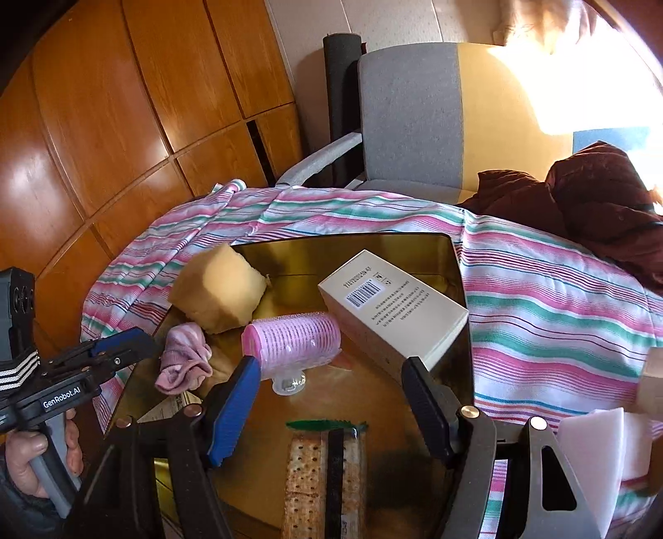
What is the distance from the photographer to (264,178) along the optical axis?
1.111m

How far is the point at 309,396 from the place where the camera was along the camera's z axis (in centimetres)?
18.2

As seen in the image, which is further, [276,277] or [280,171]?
[280,171]

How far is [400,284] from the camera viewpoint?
0.166 metres

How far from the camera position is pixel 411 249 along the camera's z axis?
0.231 metres

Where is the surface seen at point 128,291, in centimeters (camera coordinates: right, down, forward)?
(-38.7, 0.0, 37.7)

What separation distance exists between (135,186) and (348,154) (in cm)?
81.6

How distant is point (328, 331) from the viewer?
17.3 cm

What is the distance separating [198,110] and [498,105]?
3.458 feet

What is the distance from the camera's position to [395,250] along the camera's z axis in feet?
0.777

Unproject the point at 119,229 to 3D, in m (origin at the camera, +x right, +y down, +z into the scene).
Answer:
(-0.698, -0.205, 0.609)

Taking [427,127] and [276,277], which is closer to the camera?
[276,277]

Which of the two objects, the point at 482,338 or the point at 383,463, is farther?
the point at 482,338

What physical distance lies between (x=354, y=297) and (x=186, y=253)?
15.41 inches

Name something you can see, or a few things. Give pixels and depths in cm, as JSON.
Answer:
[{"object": "gold box", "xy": [348, 243], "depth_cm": 24.6}]

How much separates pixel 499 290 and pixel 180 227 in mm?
652

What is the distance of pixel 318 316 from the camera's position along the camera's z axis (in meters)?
0.178

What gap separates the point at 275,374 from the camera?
15.7cm
